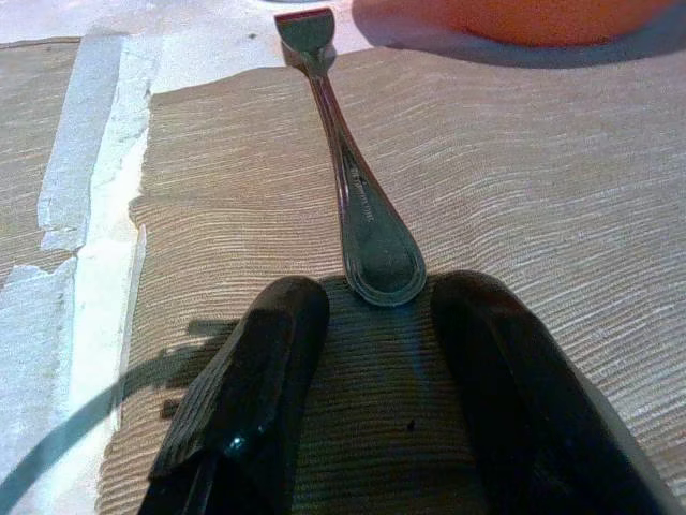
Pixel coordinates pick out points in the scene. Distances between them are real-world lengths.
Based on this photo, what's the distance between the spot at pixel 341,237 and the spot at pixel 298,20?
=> around 12.3 centimetres
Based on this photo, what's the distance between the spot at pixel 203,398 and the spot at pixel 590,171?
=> around 12.9 centimetres
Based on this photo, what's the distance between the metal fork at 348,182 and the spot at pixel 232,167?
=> around 4.3 centimetres
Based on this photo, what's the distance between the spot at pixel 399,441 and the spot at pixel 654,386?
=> around 5.4 centimetres
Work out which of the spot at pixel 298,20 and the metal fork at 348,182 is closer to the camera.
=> the metal fork at 348,182
